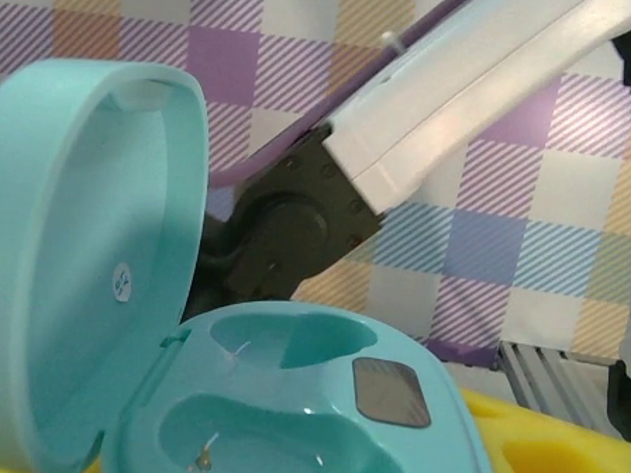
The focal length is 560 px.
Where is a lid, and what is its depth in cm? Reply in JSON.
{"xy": [16, 241], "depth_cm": 5.3}
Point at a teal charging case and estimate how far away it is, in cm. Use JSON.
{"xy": [276, 423], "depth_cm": 7.1}
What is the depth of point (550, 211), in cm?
66.4
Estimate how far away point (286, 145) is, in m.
0.276
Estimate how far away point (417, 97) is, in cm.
25.6
